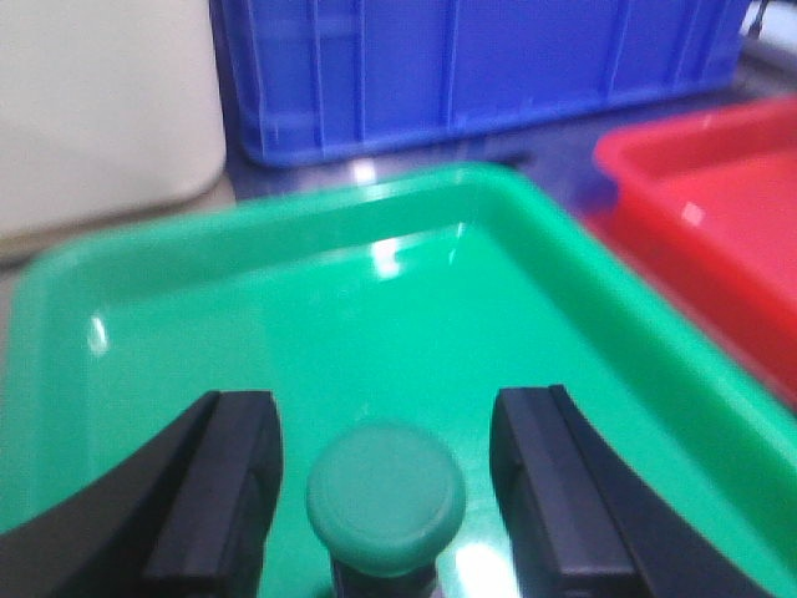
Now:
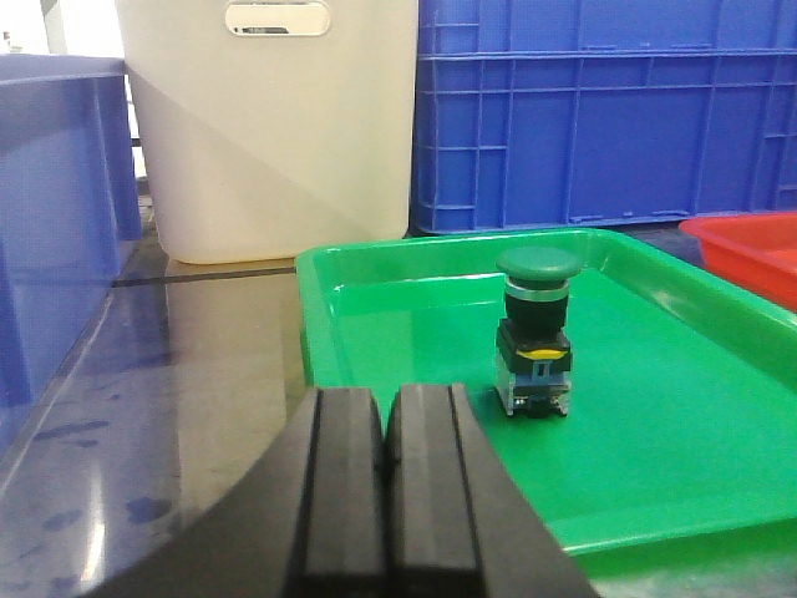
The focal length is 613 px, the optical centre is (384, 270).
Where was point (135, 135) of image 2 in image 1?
out of view
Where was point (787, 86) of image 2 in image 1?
out of view
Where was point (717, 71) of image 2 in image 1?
out of view
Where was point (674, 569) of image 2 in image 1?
out of view
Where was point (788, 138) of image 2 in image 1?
out of view
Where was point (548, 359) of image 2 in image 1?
out of view
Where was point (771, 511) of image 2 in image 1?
out of view
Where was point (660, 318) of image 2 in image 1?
[575, 339]
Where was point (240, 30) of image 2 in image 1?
out of view
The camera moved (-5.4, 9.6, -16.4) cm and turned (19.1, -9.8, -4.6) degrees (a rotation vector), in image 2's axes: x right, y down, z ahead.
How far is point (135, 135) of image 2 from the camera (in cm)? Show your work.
Match in image 1: out of view, so can't triangulate
Depth ≈ 54.9 cm
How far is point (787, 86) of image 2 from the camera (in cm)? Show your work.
Match in image 1: out of view, so can't triangulate
Depth ≈ 59.6 cm
